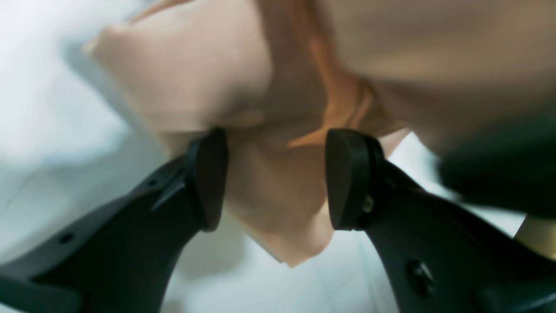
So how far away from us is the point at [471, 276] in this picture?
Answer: approximately 52 mm
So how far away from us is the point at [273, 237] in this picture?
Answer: approximately 127 mm
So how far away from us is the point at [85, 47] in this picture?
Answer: approximately 115 mm
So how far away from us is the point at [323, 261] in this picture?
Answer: approximately 155 mm
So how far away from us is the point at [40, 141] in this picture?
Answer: approximately 108 mm
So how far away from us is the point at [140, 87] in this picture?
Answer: approximately 106 mm
